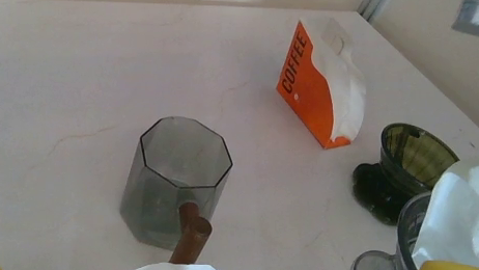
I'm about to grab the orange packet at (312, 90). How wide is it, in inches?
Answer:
4.8
